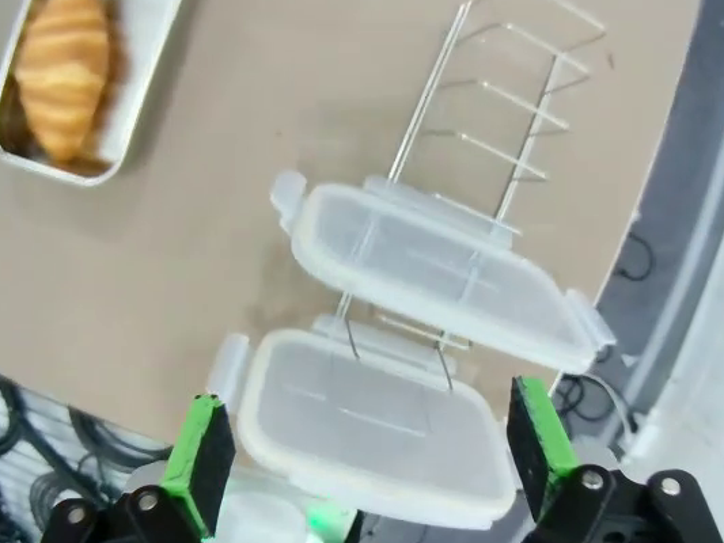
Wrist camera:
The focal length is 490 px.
distance from camera to pixel (328, 67) (cm):
35.4
depth of the rack @ (484, 87) (cm):
36.7
pixel (194, 338) camera distance (cm):
38.6
pixel (690, 425) z-depth (cm):
125.3
depth at pixel (198, 211) (cm):
36.9
pixel (328, 67) distance from the rack @ (484, 87) (cm):
12.4
